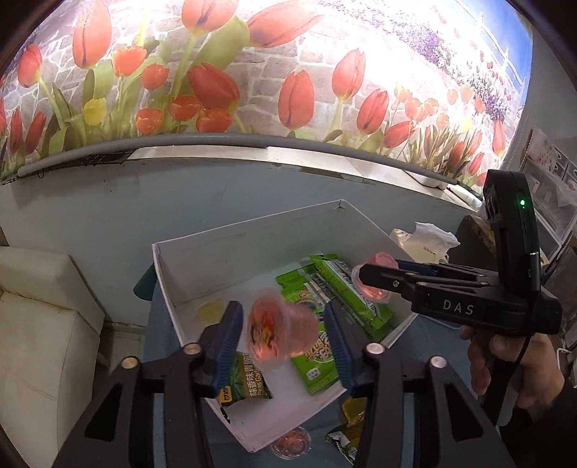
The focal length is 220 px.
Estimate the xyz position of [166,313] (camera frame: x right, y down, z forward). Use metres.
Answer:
(-0.164, 0.089, 0.266)

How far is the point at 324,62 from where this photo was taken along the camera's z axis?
24.5 centimetres

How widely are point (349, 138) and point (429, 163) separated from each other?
0.253m

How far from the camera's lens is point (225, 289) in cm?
31.2

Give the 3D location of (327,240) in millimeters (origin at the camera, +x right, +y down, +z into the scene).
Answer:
(74, -15, 381)

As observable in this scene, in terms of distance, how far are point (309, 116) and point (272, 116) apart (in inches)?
2.38

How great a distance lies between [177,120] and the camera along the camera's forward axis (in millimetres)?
264

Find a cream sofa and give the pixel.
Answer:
(43, 324)

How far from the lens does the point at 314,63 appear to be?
24.6 centimetres

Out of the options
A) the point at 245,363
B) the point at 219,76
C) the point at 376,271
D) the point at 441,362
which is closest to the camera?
the point at 441,362

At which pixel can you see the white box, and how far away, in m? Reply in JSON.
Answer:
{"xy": [252, 230], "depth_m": 0.269}

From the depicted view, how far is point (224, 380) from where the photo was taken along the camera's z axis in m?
0.071

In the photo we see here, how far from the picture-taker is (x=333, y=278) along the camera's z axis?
0.312 m

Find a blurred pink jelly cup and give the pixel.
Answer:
(280, 331)

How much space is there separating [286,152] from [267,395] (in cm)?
42.9

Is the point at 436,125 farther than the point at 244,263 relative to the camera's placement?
Yes

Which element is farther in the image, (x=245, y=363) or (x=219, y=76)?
(x=219, y=76)

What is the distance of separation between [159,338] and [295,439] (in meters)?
0.205

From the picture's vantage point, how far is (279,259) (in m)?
0.341

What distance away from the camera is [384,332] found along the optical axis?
280 millimetres
